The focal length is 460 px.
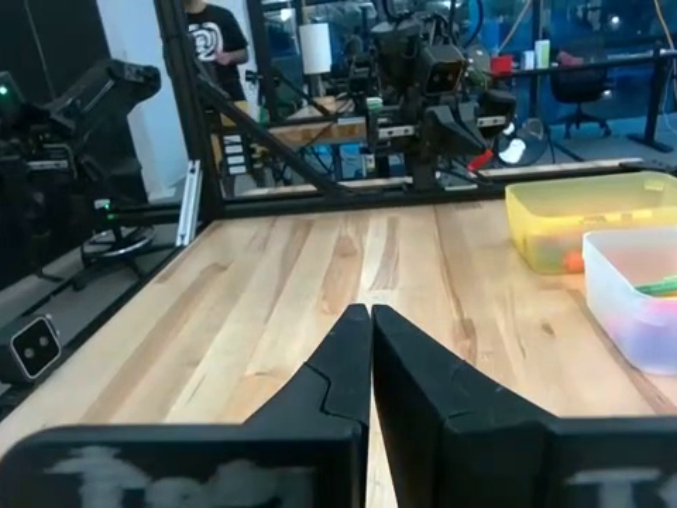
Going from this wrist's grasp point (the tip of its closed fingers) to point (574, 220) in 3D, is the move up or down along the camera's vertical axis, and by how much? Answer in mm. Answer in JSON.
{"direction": "up", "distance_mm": 51}

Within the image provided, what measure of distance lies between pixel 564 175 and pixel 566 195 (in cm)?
21.1

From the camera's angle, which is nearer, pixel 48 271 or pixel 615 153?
pixel 48 271

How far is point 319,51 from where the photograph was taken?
5.719 ft

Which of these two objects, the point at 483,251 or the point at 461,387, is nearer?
the point at 461,387

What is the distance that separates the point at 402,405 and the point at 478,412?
0.077 ft

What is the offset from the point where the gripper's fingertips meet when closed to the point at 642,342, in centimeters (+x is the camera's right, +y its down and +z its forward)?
(20.8, 4.5, 22.0)

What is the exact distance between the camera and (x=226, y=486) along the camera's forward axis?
1.46 inches

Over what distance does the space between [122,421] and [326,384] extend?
13.45 inches

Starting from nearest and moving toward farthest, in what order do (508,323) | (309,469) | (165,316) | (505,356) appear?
(309,469)
(505,356)
(508,323)
(165,316)

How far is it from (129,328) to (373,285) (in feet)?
0.863

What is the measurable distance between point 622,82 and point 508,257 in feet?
13.525

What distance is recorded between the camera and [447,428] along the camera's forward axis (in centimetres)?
6.2

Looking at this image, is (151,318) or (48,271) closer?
(151,318)

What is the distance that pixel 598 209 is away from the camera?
57.7cm

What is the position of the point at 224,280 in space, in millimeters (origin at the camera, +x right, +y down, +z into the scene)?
(-140, 32, 568)

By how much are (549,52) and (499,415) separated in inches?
168.17

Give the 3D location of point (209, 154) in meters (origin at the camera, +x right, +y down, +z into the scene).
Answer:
(-0.213, -0.164, 0.755)

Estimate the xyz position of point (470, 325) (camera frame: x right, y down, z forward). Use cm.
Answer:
(11.9, 6.4, 41.7)

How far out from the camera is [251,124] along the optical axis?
73.0cm

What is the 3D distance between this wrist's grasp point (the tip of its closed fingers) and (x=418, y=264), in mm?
444

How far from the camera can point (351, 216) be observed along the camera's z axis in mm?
734

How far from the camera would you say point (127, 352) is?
0.440 meters

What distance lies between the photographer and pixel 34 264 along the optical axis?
9.206 ft

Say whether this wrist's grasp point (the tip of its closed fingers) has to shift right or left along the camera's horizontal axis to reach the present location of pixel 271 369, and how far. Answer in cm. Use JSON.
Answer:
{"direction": "left", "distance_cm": 6.6}

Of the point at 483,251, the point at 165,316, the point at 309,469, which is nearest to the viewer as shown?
the point at 309,469

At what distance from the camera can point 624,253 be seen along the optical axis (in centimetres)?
41.8
